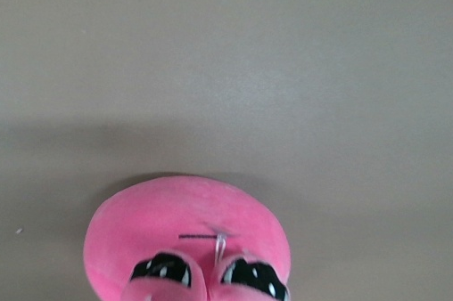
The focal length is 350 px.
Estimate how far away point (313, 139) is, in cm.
36.6
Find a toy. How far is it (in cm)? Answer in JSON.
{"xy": [188, 256], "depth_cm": 24.1}
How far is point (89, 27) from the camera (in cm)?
34.3
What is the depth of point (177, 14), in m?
0.340
